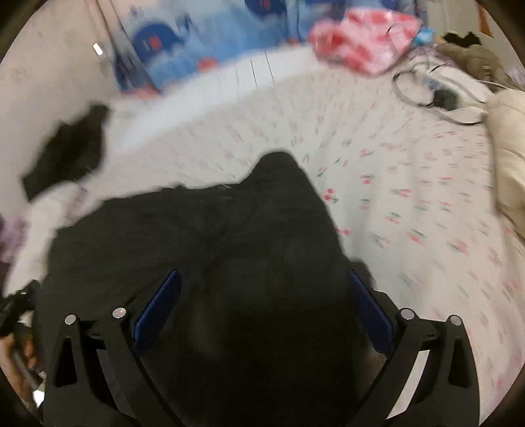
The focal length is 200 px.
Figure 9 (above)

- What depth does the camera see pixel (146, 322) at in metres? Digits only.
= 0.068
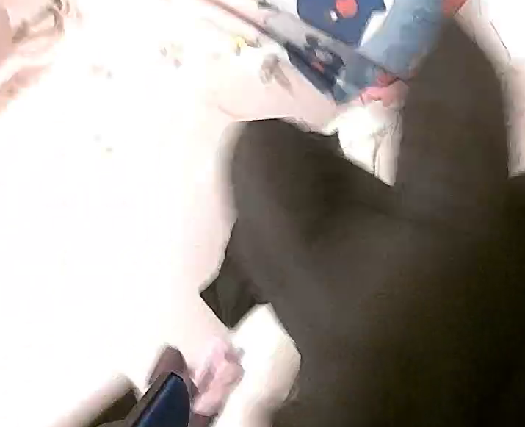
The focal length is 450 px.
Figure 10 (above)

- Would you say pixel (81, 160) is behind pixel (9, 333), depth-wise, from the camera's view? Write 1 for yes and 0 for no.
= 1
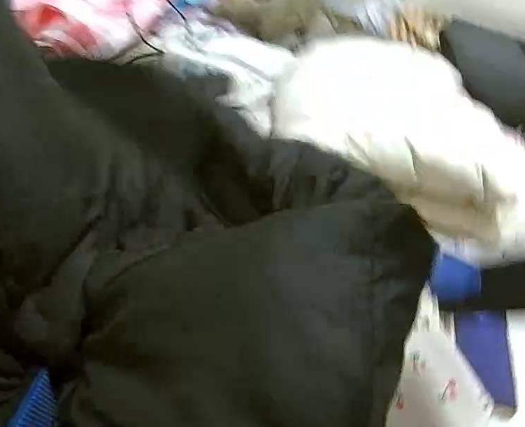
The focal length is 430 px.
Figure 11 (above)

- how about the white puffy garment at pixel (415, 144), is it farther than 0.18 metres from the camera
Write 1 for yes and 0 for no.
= 1
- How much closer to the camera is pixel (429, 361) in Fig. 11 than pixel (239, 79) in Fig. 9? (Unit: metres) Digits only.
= 0.242
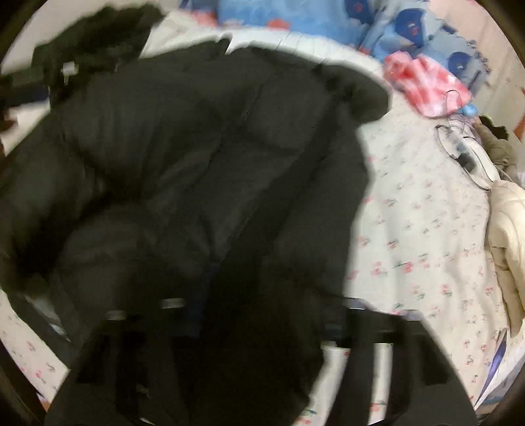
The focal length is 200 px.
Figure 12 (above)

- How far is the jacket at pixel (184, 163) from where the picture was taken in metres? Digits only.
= 0.167
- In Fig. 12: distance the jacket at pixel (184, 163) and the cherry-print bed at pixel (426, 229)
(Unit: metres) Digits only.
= 0.292
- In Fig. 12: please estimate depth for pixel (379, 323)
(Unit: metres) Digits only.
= 0.066
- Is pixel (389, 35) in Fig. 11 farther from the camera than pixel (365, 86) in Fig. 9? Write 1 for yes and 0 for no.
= 1
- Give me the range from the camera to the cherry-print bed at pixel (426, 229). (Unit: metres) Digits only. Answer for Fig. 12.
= 0.199
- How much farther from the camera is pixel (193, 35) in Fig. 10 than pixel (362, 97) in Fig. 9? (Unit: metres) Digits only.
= 1.254
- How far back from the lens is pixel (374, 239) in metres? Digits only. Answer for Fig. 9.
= 0.144
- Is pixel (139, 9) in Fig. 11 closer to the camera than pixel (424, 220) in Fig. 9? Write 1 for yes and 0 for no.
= 0
